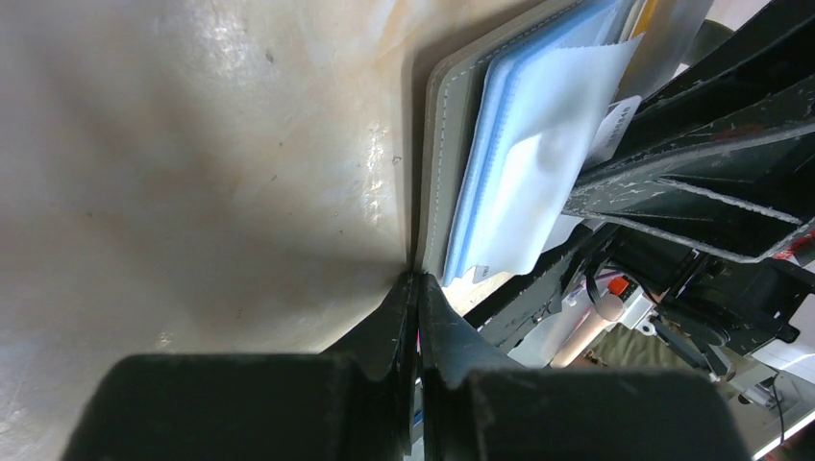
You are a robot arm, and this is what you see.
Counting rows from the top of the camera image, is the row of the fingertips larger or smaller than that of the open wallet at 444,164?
The row number is larger for the fingertips.
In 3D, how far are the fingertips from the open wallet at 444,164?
2 in, roughly.
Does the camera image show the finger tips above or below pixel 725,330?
The finger tips appear above pixel 725,330 in the camera image.
